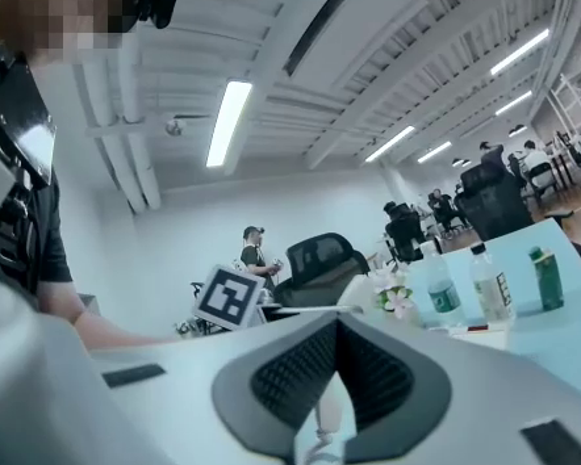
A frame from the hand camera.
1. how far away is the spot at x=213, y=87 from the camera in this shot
Somewhere near 1.82 metres.
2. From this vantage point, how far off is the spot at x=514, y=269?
It's about 0.34 metres away.
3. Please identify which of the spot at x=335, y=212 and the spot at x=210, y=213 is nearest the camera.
The spot at x=210, y=213, by the look of it.
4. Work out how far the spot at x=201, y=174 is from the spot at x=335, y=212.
Looks like 2.35 metres.
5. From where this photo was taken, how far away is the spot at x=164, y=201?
The spot at x=164, y=201 sits about 2.76 metres away.
